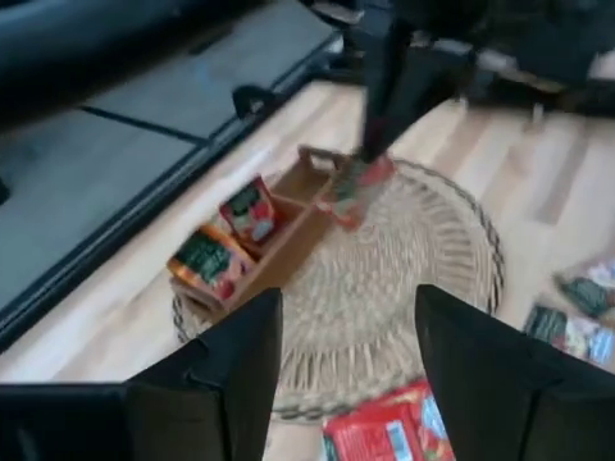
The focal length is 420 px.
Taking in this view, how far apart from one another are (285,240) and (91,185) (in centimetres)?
227.3

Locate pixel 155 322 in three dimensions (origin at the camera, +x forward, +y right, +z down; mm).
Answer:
(484, -177, 107)

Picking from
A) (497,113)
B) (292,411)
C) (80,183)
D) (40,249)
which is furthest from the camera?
(80,183)

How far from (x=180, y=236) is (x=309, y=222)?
0.683 feet

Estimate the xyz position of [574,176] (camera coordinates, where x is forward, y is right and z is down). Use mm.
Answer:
(483, 316, -64)

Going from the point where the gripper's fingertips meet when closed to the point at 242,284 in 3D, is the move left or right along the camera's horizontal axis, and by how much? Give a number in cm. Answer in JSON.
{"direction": "left", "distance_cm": 7.7}

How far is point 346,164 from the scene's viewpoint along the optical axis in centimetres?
27.8

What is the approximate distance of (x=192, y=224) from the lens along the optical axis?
59.4 cm

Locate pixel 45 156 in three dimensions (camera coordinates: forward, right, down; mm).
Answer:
(2715, -1709, -481)

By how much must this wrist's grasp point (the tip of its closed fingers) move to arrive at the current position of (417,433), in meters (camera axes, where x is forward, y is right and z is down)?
(0.217, 0.076, 0.142)

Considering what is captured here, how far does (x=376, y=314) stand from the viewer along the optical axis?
1.375ft

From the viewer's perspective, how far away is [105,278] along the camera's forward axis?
21.99 inches

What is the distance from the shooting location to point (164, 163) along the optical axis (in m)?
2.324

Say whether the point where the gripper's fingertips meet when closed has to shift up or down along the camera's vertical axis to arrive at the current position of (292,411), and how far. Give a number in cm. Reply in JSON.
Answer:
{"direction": "down", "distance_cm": 14.3}

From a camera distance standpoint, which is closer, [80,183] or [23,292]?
[23,292]

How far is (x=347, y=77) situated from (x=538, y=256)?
1.598ft

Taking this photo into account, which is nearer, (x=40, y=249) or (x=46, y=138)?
(x=40, y=249)

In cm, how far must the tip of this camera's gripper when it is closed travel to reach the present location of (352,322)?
32.1

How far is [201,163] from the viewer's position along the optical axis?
0.672m

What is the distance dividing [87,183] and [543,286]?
98.42 inches

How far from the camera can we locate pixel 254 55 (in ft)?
9.890

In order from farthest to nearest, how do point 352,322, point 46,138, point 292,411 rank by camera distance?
point 46,138 → point 352,322 → point 292,411

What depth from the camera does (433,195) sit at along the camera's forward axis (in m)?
0.512

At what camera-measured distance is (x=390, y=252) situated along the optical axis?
46.7cm

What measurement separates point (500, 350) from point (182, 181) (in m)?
0.631

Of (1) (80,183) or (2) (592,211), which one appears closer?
(2) (592,211)

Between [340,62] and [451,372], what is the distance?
797 millimetres
